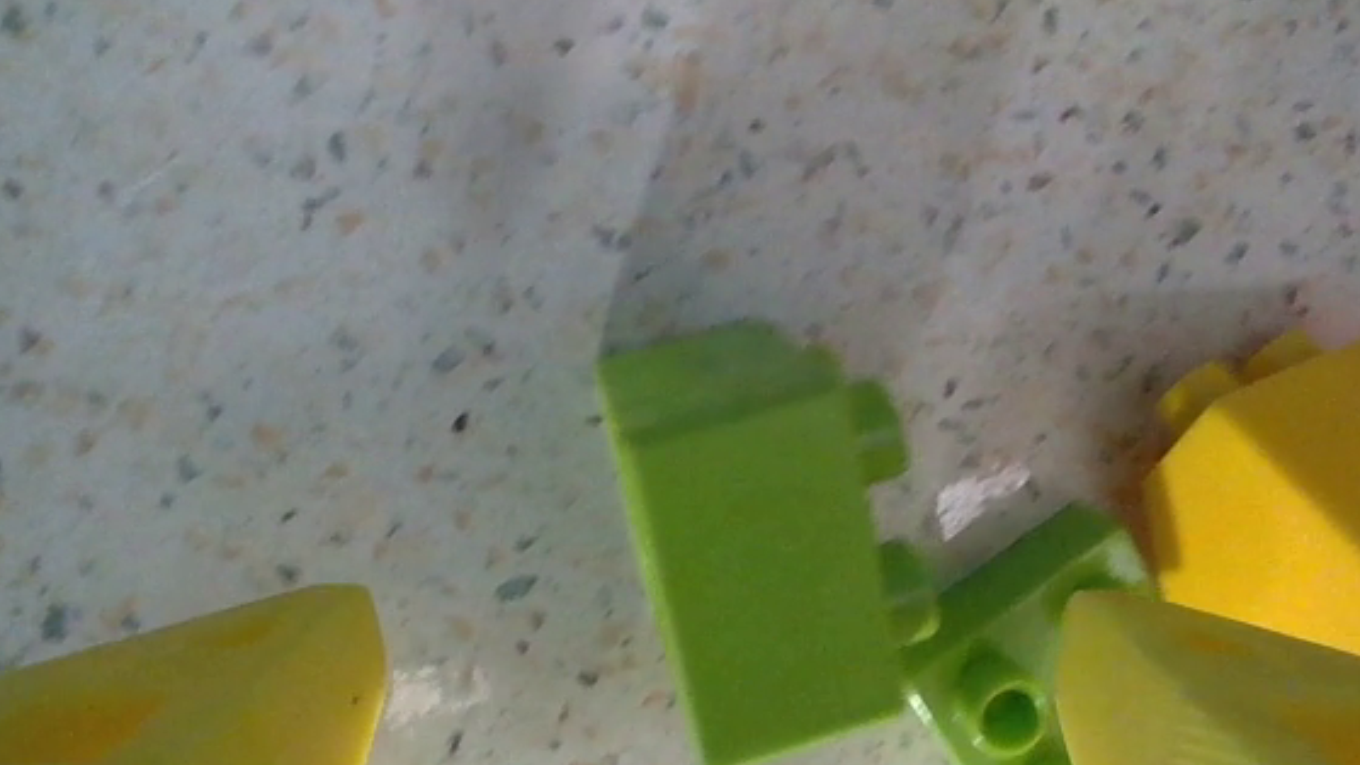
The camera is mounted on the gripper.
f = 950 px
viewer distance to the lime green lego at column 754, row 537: 3.0 inches
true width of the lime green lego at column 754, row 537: 0.8 inches
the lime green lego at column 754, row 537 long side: 1.6 inches
